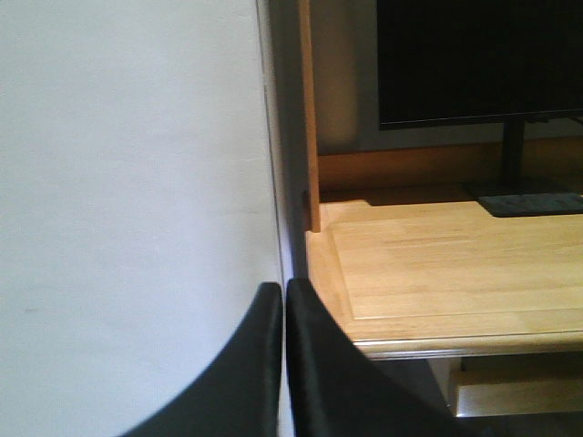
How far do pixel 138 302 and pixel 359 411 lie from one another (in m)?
0.82

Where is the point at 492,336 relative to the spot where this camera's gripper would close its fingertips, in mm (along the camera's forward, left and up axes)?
(358, -220, -116)

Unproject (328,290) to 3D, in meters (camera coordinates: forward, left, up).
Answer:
(0.584, -0.059, -0.120)

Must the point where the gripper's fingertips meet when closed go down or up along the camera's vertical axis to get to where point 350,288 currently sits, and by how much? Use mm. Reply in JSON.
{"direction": "down", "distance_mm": 87}

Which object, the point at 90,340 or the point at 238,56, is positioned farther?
the point at 90,340

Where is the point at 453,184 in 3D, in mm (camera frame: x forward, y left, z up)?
(943, -355, 29)

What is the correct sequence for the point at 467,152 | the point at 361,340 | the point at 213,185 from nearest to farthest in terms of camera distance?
the point at 361,340 → the point at 213,185 → the point at 467,152

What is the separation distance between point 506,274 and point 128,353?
634 millimetres

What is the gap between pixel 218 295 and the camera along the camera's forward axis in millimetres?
810

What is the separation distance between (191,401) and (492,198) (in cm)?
86.4

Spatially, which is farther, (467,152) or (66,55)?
(467,152)

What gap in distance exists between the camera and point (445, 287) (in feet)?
1.88

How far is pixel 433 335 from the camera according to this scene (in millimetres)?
485

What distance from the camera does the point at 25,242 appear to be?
74.7 centimetres

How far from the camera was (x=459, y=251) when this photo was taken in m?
0.66

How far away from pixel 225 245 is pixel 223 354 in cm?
70.4

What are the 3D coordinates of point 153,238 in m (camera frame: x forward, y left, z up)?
(0.777, 0.222, -0.069)

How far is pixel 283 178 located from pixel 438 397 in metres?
0.44

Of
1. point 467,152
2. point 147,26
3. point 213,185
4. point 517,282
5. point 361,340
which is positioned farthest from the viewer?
point 467,152

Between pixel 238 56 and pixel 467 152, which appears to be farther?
pixel 467 152

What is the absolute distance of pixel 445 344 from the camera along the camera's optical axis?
18.77 inches

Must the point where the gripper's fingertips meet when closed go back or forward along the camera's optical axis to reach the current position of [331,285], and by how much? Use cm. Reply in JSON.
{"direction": "forward", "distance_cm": 47.5}

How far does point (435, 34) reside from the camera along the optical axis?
72.6 cm

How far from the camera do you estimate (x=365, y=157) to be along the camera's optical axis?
946mm

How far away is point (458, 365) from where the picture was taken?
0.52 meters

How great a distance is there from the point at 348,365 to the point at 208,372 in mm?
24

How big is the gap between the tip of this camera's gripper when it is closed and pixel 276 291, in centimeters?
1.2
